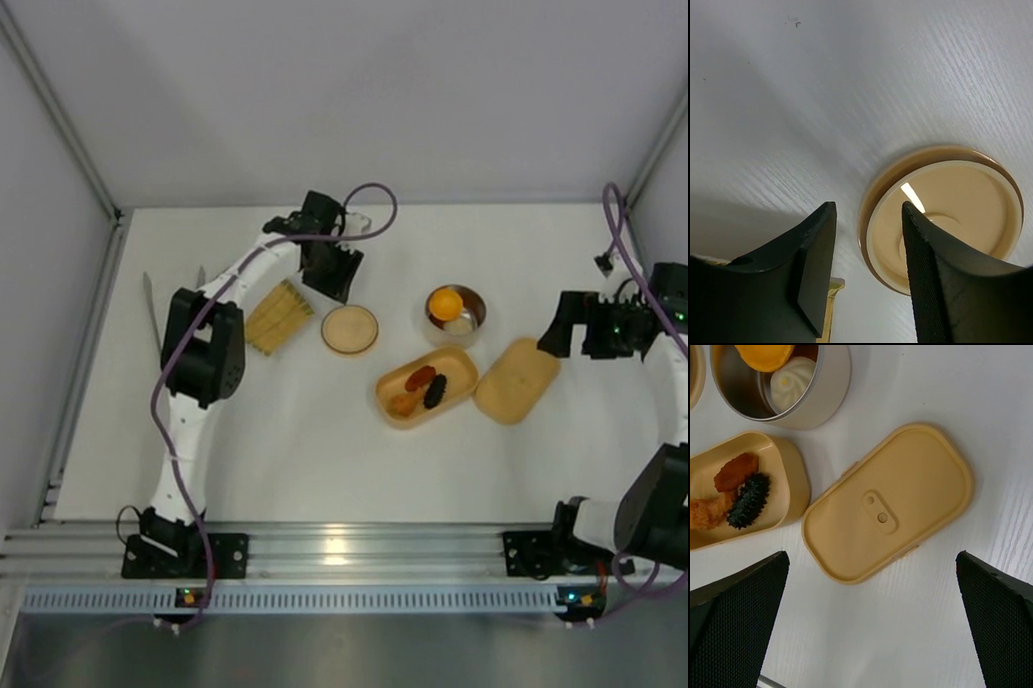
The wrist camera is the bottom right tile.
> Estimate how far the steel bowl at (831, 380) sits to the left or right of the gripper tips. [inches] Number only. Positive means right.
-1.4
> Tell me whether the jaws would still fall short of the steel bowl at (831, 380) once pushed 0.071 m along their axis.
Yes.
